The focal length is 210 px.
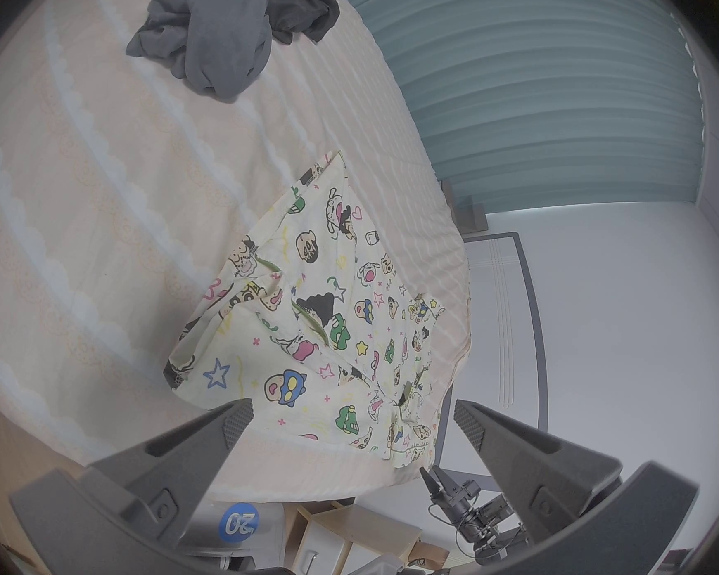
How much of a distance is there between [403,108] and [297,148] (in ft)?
2.955

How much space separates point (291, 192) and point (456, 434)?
3.306ft

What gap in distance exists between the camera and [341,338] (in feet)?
0.929

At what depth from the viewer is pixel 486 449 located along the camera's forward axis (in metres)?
0.064

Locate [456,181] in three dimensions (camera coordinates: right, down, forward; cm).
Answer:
(74.3, -82.3, 148.1)

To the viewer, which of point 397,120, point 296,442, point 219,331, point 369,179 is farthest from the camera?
point 397,120

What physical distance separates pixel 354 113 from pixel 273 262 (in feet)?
1.372

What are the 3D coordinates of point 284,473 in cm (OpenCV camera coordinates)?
(-8.3, 20.7, 18.0)

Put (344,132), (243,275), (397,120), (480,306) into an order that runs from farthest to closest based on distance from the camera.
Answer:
1. (480,306)
2. (397,120)
3. (344,132)
4. (243,275)

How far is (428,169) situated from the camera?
1.000 metres

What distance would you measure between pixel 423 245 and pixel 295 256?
1.787 ft

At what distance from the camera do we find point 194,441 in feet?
0.153

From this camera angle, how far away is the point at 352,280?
316 millimetres

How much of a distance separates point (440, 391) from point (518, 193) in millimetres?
1622

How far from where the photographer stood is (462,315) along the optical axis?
753 millimetres

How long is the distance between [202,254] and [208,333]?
0.213ft

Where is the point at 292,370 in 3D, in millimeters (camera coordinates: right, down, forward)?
(-69, 84, 203)

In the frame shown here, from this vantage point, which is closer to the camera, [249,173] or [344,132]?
[249,173]

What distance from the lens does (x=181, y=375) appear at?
0.351ft

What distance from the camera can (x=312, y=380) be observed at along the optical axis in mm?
225

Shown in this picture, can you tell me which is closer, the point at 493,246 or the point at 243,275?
the point at 243,275

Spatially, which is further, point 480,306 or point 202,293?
point 480,306

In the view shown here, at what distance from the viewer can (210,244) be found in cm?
15.3
